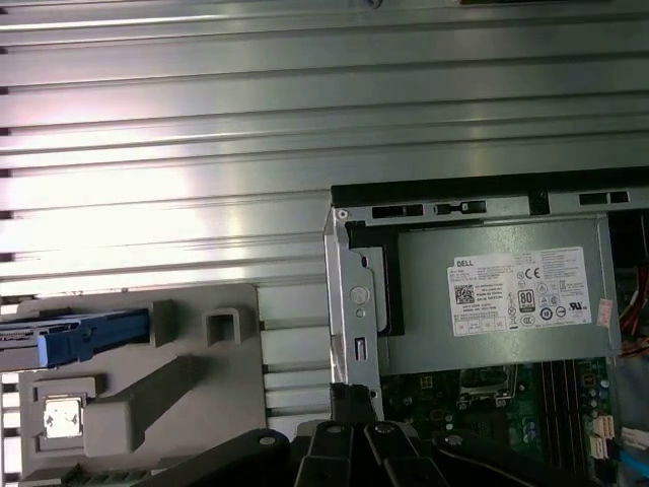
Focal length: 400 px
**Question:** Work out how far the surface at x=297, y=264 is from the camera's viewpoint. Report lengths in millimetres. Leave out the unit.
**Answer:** 373

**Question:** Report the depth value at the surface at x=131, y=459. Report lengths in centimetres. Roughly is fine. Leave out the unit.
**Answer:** 35

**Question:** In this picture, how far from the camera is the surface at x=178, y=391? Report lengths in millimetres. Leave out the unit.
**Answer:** 325

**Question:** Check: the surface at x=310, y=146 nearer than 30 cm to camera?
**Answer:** no

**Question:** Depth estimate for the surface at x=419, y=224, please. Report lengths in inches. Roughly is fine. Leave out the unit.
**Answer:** 8

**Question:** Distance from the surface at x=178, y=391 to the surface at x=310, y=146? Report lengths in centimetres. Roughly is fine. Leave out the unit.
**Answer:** 24

